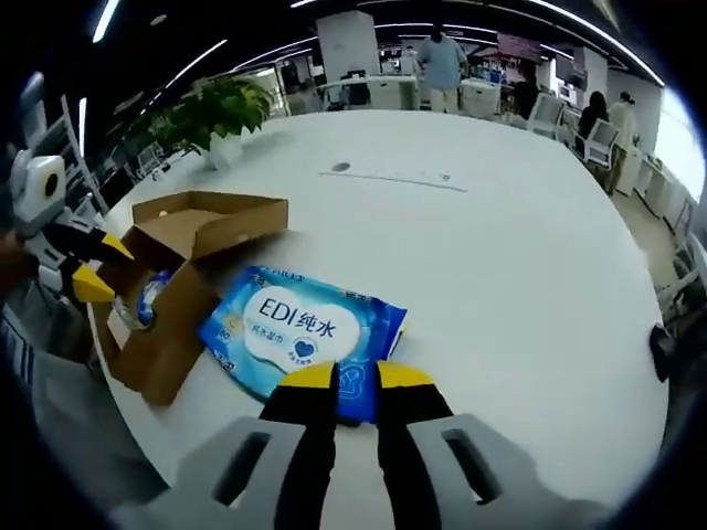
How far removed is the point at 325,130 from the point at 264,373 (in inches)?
28.83

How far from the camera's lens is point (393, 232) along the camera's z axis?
30.3 centimetres

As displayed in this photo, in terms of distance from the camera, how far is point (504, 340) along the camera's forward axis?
184mm

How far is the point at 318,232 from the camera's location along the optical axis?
0.32 meters

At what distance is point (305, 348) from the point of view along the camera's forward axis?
0.575ft

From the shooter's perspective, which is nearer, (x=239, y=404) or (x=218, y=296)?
(x=239, y=404)

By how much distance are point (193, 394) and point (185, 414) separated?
29mm

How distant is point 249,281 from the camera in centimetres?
22.8

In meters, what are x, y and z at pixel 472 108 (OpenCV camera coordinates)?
(1.361, -1.768, 2.023)

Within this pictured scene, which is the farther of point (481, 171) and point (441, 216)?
point (481, 171)

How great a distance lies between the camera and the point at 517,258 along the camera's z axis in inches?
9.64

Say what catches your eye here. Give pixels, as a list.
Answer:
- box (188, 248)

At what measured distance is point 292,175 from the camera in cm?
46.9

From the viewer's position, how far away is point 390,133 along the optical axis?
1.910 ft

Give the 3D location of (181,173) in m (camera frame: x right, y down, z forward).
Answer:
(-0.743, -0.375, 0.746)

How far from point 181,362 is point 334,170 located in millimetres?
425

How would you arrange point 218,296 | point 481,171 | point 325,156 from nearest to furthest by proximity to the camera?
1. point 218,296
2. point 481,171
3. point 325,156

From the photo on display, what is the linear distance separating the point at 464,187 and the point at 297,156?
1.351 feet
